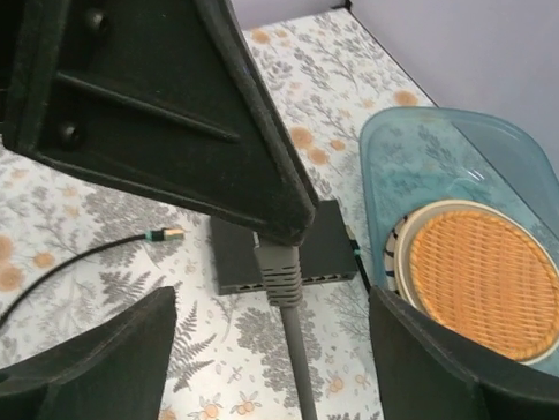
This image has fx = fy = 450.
What is the Euclidean distance between the switch seen at [331, 253] and point [550, 28]?
A: 0.383 m
B: 1.262 m
C: 0.695 m

A

Which of the wicker disc seen at [483, 282] and point [470, 175] is at the greater distance from the camera?
A: the wicker disc seen at [483, 282]
B: point [470, 175]

B

How far does the camera sit from the plug seen at [277, 270]?
A: 0.033 m
B: 0.090 m
C: 0.055 m
D: 0.147 m

D

So which is further, the teal tray seen at [552, 188] or point [435, 43]?
A: point [435, 43]
B: the teal tray seen at [552, 188]

A

depth of the switch seen at [331, 253]
A: 0.520 m
B: 0.267 m
C: 1.012 m

A

